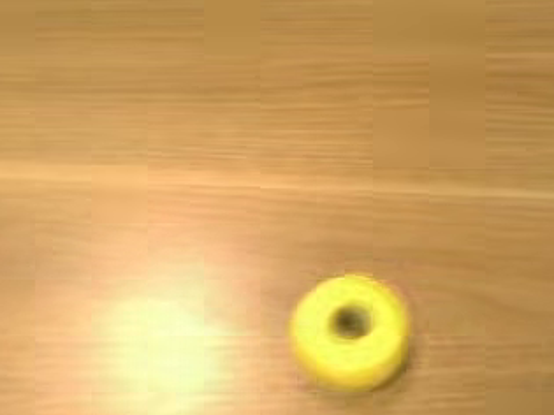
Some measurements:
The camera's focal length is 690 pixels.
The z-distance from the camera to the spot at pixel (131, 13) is 0.445 metres.
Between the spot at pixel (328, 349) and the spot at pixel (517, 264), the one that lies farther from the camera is the spot at pixel (517, 264).
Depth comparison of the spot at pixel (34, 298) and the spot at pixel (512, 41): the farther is the spot at pixel (512, 41).
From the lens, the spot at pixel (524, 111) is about 0.380 metres away.
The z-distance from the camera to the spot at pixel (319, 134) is 0.373 metres.
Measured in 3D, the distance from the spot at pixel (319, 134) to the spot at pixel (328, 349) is 0.138 metres.
